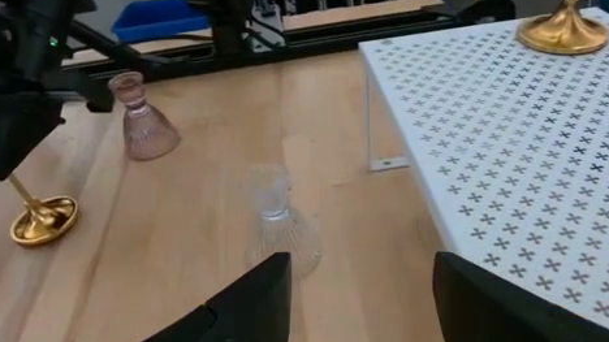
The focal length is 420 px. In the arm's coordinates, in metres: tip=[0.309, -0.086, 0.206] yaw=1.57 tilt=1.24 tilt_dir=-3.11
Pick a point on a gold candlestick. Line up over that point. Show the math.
Gold candlestick: at (47, 219)
Where the gripper would land: below the image
Error right in the image ≈ -0.311 m
Error up in the image ≈ 0.245 m
Image right, in the arm's axes = (cos(yaw), sin(yaw)) = (cos(1.57), sin(1.57)) = (0.001, 1.000)
Image up, in the arm's axes = (-sin(yaw), cos(yaw)) = (-1.000, 0.001)
Move = error right × image right + error up × image up = -0.311 × (0.001, 1.000) + 0.245 × (-1.000, 0.001) = (-0.245, -0.311) m
Target = tip + move = (0.309, -0.086) + (-0.245, -0.311) = (0.064, -0.397) m
Length of the move = √((-0.245)² + (-0.311)²) = 0.396 m
Lined up already (within 0.02 m)? 0.396 ≥ 0.02, so no
